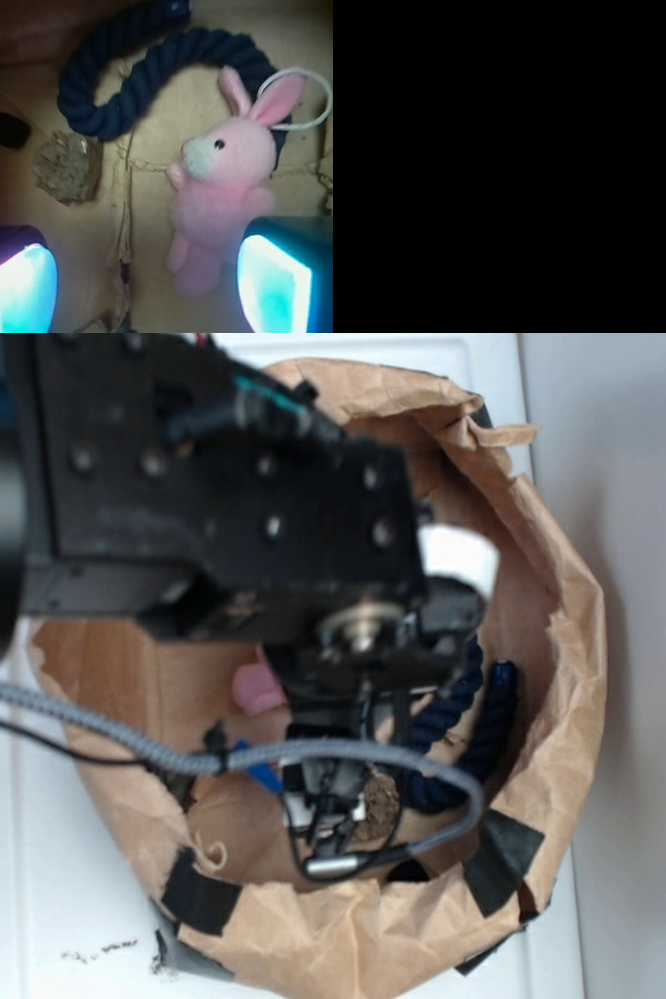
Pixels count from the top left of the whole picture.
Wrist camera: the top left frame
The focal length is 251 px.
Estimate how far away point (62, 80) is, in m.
0.13
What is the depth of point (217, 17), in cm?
12.4
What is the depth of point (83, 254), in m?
0.14
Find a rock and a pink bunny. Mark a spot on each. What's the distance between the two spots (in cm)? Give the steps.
Rock: pixel (65, 167), depth ~ 11.4 cm
Pink bunny: pixel (224, 189), depth ~ 10.3 cm
Difference across the image ~ 6.9 cm
Depth difference = 11.4 - 10.3 = 1.1 cm
Distance = sqrt(difference across the image**2 + depth difference**2) = sqrt(6.9**2 + 1.1**2) = 7.0 cm
